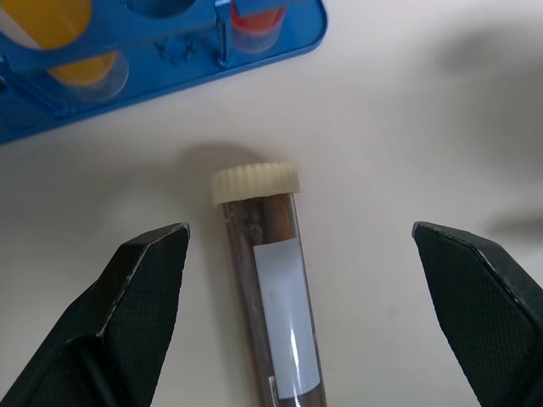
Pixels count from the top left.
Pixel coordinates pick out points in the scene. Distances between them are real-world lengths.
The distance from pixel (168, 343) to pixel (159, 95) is 10.6cm.
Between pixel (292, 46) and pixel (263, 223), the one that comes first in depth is pixel (263, 223).
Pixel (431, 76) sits 16.1cm from the camera.
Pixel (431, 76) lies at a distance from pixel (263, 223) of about 11.0cm.
